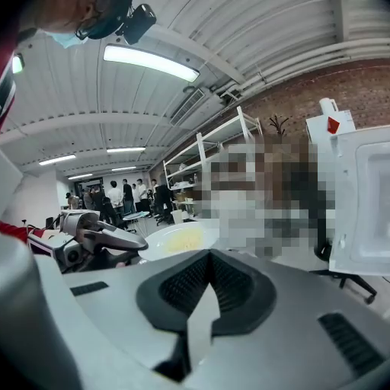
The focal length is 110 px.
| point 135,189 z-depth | 4.19 m |
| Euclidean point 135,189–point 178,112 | 3.21 m |
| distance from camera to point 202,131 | 2.52 m |
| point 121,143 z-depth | 3.05 m |
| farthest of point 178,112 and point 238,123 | point 178,112 |
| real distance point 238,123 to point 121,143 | 3.27 m |
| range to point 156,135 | 3.08 m |
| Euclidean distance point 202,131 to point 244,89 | 1.35 m |
